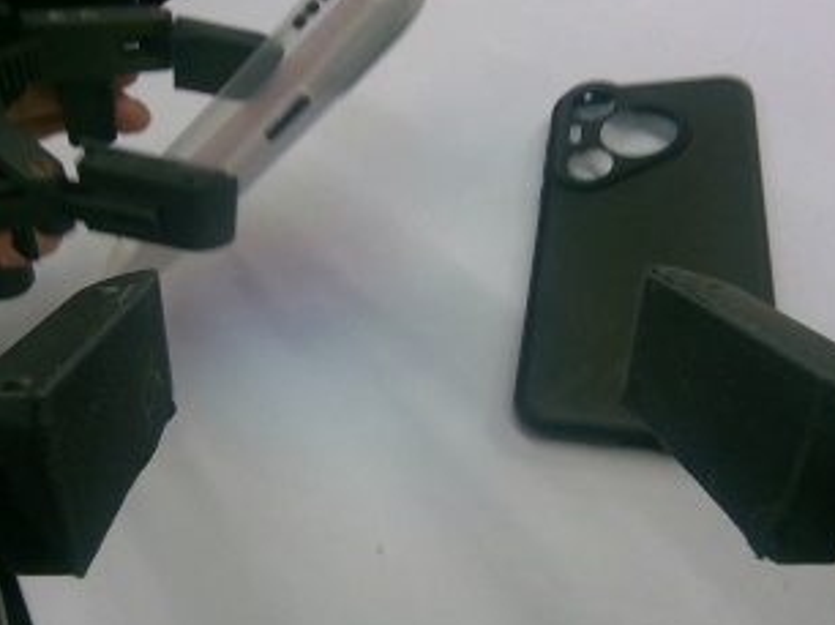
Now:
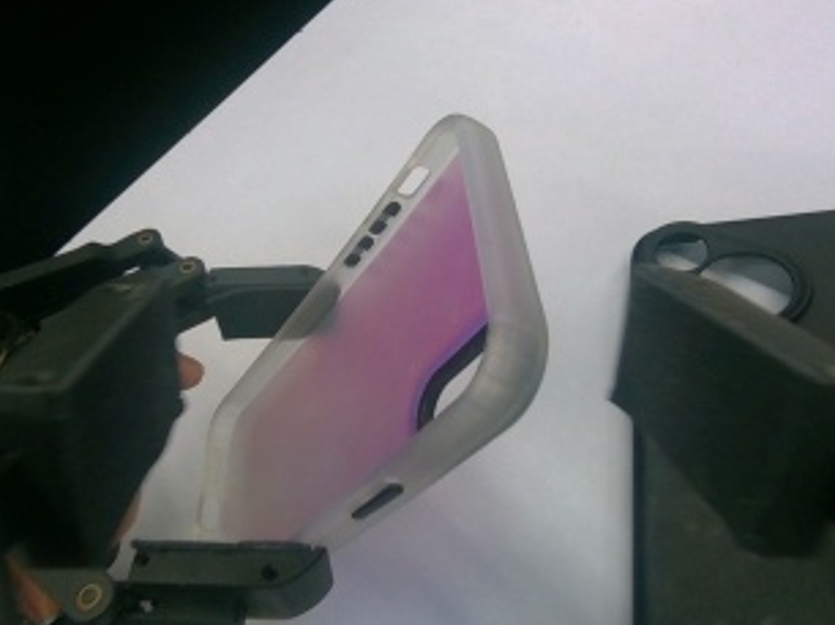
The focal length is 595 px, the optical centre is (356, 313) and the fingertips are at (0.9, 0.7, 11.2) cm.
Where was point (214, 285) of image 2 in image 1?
[178, 25]
